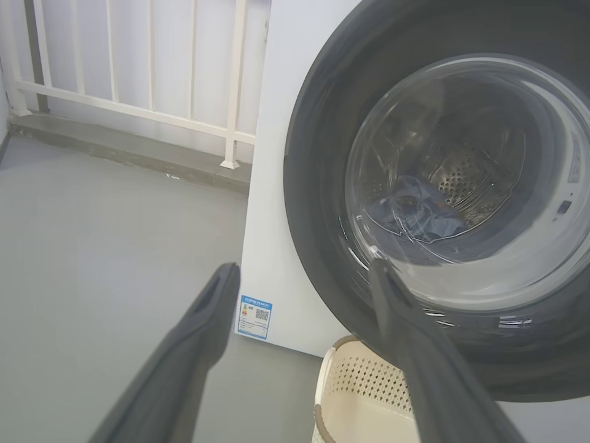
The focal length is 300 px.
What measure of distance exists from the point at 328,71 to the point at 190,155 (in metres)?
1.209

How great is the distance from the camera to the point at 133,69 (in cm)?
132.0

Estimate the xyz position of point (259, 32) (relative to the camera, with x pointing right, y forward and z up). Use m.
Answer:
(-0.131, 1.148, 0.707)

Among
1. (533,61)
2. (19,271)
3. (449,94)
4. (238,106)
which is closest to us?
(533,61)

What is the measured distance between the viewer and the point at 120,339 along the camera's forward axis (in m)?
0.633

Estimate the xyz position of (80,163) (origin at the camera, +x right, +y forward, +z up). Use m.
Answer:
(-0.957, 1.384, 0.257)

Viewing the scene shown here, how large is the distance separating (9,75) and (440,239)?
1.923 metres

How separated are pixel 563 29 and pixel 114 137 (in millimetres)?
1653

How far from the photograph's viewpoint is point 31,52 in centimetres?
136.7

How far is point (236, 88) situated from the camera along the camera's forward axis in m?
1.242

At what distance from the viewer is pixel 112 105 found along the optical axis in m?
1.390

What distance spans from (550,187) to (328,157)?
0.341m

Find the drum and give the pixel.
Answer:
(472, 173)

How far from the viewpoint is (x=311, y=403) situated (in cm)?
57.0

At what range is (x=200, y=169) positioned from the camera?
1.360 m

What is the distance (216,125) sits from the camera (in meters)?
1.358

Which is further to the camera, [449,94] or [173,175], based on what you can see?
[173,175]

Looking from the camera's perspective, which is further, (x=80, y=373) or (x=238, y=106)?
(x=238, y=106)
